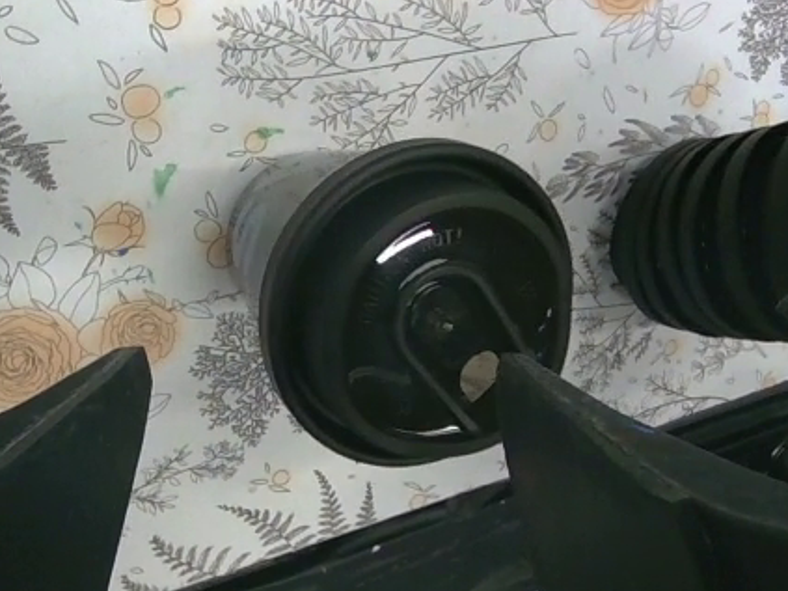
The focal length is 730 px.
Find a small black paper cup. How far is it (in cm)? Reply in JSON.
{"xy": [401, 265], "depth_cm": 17.4}
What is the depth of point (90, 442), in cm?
11.4
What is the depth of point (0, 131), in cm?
23.2
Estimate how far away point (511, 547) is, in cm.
37.9
